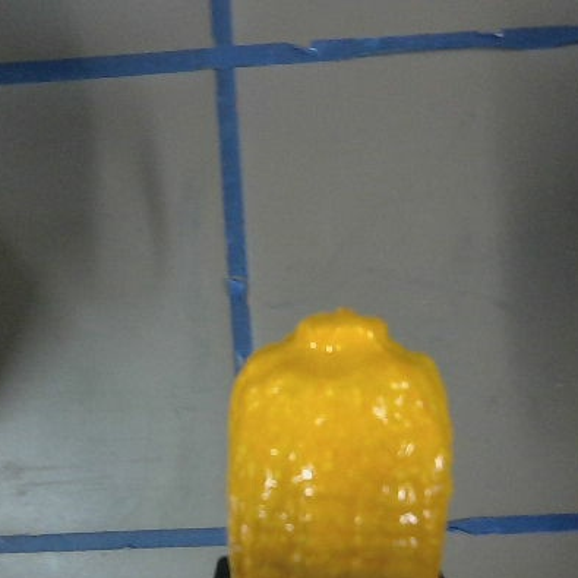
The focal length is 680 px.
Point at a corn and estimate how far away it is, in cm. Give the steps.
Position in the image: (340, 430)
Edge pixels: (230, 506), (447, 506)
Size in pixels = 447 - 230 = 217 px
Physical size ≈ 4.1 cm
Distance from the camera = focal length * physical size / size in pixels = 680 * 4.1 / 217 = 12.8 cm
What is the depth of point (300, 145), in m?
0.327
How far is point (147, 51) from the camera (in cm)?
32.2
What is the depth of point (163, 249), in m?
0.336
